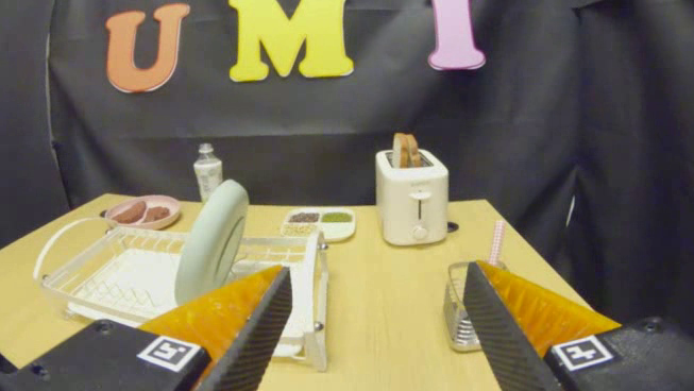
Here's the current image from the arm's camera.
more distant of pixel 354,309 / pixel 422,148 ... pixel 422,148
small bottle position in the image ... 207,170
can see the wooden table ... true
lens-to-pixel 190,82 distance (metres) ... 0.880
white toaster pixel ... 412,197
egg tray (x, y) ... no egg tray in view
